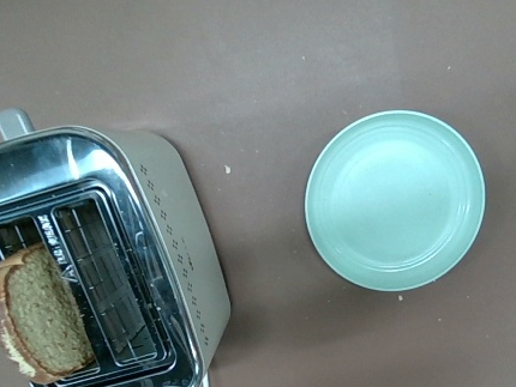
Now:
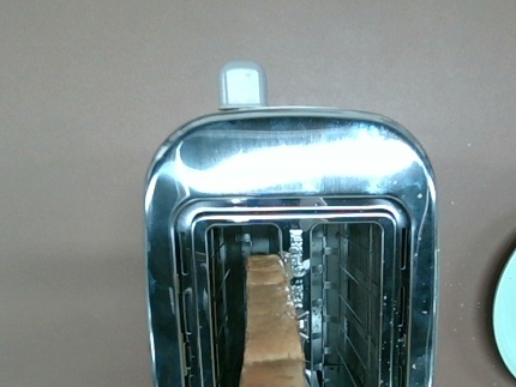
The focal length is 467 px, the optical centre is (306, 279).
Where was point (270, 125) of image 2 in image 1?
[0, 154]
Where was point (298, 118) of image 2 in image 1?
[14, 145]
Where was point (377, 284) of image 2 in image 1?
[109, 237]
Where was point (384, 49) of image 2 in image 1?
[162, 47]
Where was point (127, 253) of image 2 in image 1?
hidden
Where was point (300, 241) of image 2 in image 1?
[48, 222]
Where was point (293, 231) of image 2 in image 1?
[41, 217]
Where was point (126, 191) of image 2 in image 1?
hidden
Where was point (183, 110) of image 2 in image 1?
hidden
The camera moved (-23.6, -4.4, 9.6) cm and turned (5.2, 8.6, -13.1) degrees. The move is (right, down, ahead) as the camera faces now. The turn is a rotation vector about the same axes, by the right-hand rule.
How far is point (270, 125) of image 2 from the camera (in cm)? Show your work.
Match in image 1: (0, 154)
Lens distortion: small
With the camera's turn undone = (0, 154) rotated by (-5.2, -8.6, 13.1) degrees = (-64, 107)
Disparity in x = -64 − 270 = -334 px
Pixels from centre = -64 − 306 = -370 px
Depth = (focal length × move right − pixels from centre × move ahead) ÷ disparity = (467 × (-23.6) − (-370) × 9.6) ÷ (-334) = (-11021.2 − (-3552)) ÷ (-334) = -7469.2 ÷ (-334) = 22.4 cm
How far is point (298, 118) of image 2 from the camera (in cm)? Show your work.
Match in image 1: (14, 145)
Lens distortion: small
With the camera's turn undone = (14, 145) rotated by (-5.2, -8.6, 13.1) degrees = (-45, 103)
Disparity in x = -45 − 298 = -343 px
Pixels from centre = -45 − 306 = -351 px
Depth = (focal length × move right − pixels from centre × move ahead) ÷ disparity = (467 × (-23.6) − (-351) × 9.6) ÷ (-343) = (-11021.2 − (-3369.6)) ÷ (-343) = -7651.6 ÷ (-343) = 22.3 cm
